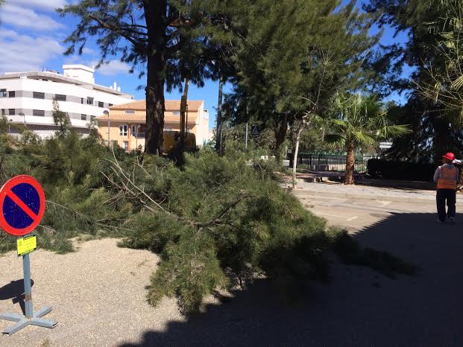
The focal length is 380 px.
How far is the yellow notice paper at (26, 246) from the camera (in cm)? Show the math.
Edge pixels: (35, 234), (18, 255)
Actual size ≈ 25.3 cm
Apparent size = √((35 − 18)² + (255 − 234)²) = 27 px
Distance = focal length × actual size / apparent size = 380 × 25.3 / 27 = 356.1 cm
